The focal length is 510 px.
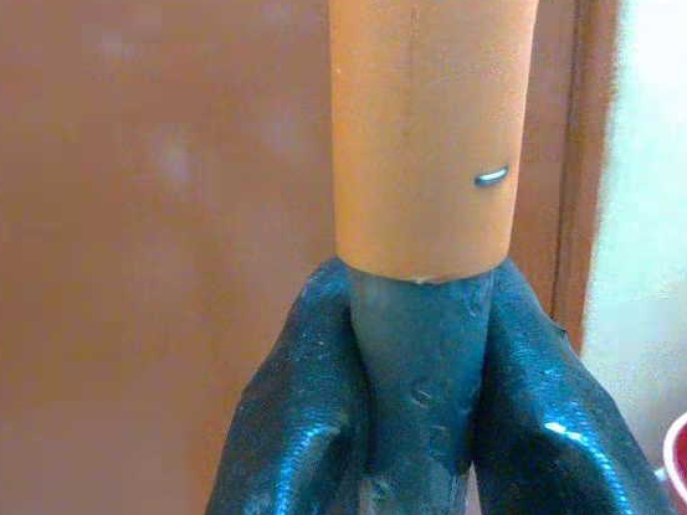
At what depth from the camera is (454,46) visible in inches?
2.10

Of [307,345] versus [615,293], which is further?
[615,293]

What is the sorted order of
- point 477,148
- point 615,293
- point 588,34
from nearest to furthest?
1. point 477,148
2. point 588,34
3. point 615,293

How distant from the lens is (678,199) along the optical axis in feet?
1.919

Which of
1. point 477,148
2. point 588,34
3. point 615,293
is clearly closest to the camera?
point 477,148

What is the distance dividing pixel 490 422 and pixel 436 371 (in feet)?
0.038

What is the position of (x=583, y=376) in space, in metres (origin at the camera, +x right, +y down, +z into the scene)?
(0.030, 0.015, 0.063)

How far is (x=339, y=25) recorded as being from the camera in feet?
0.188

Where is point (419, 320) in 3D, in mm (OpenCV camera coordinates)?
(9, 8, 61)

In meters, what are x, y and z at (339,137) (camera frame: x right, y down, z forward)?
(0.000, -0.014, 0.061)

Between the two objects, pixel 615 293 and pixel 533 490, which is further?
pixel 615 293

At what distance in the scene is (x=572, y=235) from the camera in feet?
1.773

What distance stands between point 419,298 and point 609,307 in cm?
65.0

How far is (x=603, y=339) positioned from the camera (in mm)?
644

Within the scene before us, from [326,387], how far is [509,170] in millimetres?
34

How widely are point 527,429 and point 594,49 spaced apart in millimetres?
490

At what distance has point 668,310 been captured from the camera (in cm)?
67.4

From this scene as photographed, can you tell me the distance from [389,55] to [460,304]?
0.098 feet

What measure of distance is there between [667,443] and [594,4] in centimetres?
52.8

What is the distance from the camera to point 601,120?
49.2 cm

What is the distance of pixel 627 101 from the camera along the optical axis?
49.6 cm

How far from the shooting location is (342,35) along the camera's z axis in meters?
0.057

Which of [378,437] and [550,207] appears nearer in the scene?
[378,437]
